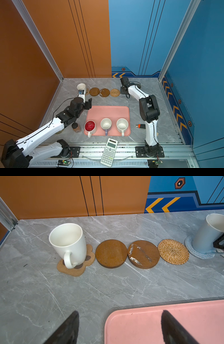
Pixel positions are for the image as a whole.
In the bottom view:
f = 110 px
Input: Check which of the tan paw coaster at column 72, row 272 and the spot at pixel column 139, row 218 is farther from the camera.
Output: The spot at pixel column 139, row 218.
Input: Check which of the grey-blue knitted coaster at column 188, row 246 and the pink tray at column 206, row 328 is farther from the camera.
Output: The grey-blue knitted coaster.
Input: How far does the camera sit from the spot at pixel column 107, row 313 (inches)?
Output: Approx. 11.4 inches.
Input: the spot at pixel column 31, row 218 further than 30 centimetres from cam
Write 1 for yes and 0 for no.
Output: 1
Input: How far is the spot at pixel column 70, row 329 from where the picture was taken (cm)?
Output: Approx. 8.4 centimetres.
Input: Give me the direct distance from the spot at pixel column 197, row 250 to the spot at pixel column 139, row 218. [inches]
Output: Approx. 10.2 inches.
